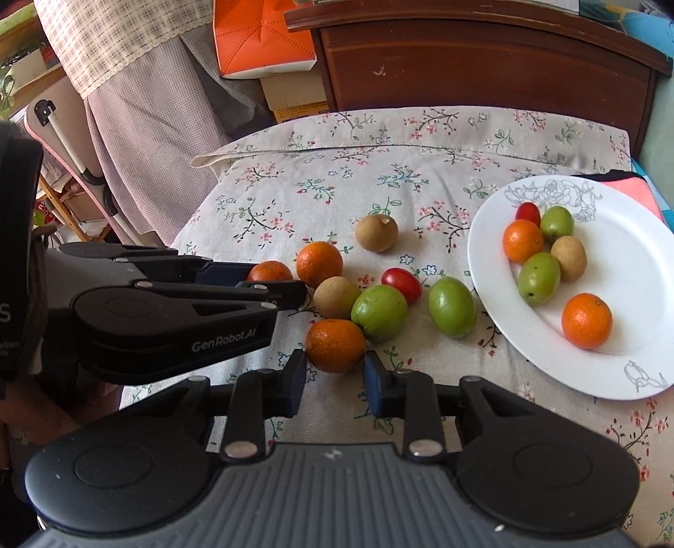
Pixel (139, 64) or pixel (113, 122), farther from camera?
Pixel (113, 122)
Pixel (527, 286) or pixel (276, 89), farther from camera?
Pixel (276, 89)
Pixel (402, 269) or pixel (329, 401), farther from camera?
Pixel (402, 269)
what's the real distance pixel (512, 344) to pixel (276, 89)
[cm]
51.8 centimetres
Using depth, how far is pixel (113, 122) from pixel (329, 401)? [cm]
59.0 centimetres
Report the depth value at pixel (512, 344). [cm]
14.7 centimetres
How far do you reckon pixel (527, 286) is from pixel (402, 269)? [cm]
7.9 centimetres
